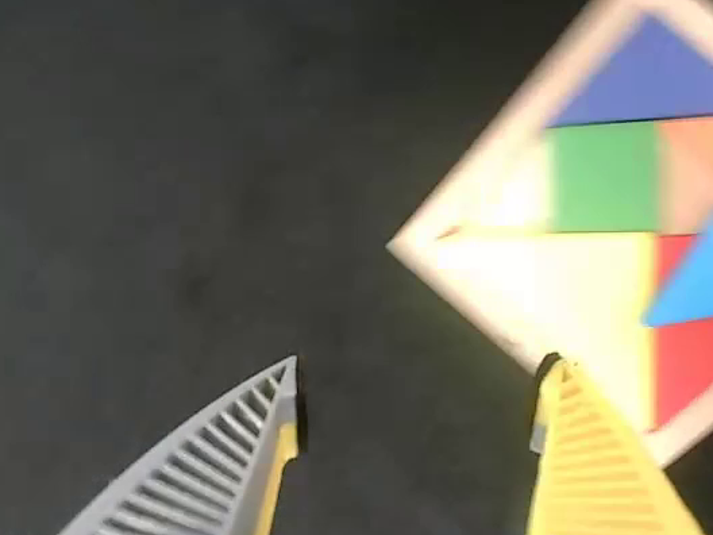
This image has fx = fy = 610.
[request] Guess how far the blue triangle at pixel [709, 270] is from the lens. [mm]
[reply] 205
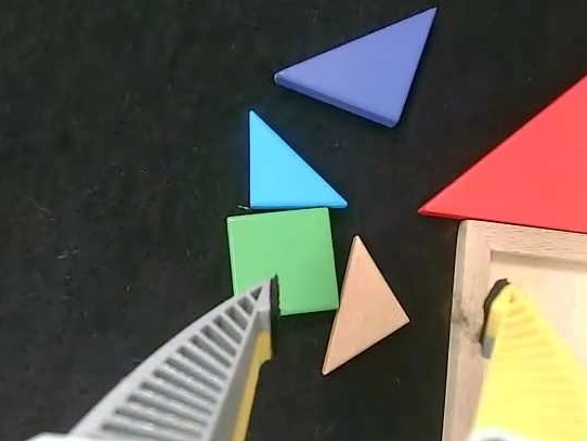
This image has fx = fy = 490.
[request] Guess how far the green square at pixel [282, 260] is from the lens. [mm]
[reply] 166
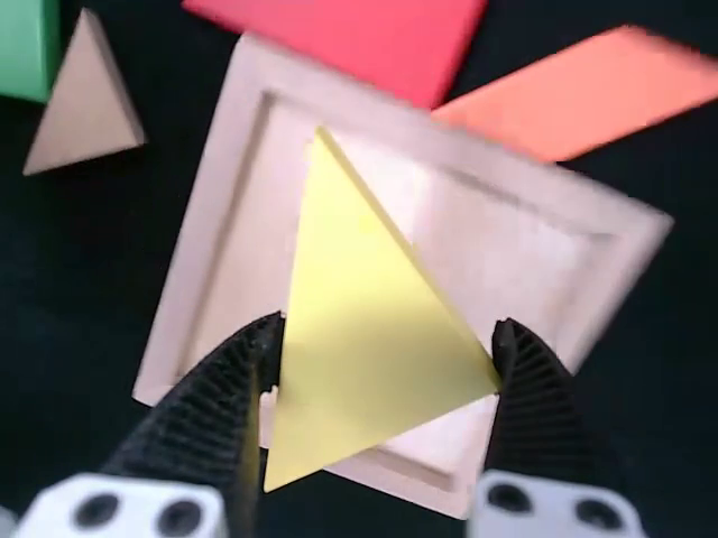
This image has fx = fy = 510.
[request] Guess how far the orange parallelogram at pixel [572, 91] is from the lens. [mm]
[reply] 131
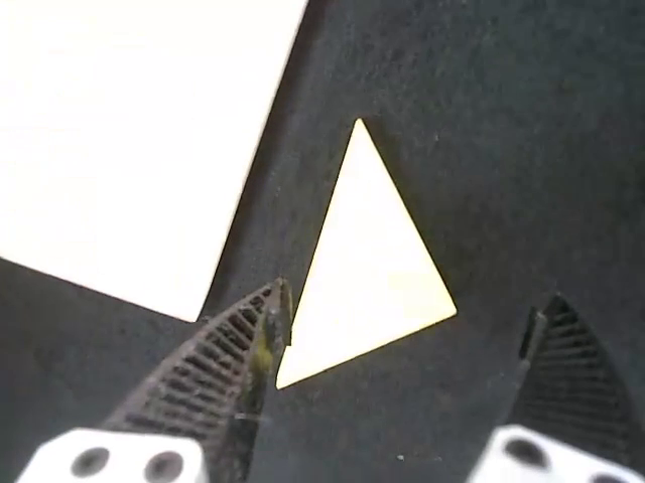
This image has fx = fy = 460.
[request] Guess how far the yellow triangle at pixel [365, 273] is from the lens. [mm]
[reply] 154
